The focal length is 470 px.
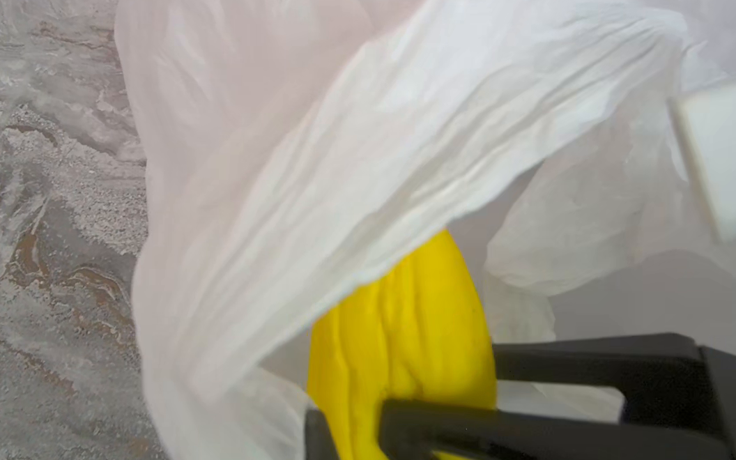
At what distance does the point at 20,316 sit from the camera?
24.8 cm

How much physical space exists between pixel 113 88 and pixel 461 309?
11.26 inches

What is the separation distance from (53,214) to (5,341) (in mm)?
71

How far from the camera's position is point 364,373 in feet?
0.430

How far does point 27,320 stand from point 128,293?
0.185ft

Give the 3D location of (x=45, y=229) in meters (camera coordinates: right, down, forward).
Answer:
(-0.197, 0.000, 0.265)

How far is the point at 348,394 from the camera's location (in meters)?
0.132

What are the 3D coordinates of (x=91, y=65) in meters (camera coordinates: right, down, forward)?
(-0.199, -0.110, 0.304)

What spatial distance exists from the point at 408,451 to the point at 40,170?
278 mm

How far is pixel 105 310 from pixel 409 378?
20.1 cm

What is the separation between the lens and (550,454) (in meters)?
0.114

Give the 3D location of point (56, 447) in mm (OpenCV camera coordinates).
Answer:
(-159, 103, 233)

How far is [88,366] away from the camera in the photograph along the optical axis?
24.6cm

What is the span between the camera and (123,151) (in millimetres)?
287

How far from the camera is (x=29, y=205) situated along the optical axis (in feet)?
0.877

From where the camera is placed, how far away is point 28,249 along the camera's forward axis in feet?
0.851

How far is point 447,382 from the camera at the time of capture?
0.443ft

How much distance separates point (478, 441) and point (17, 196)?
0.957ft
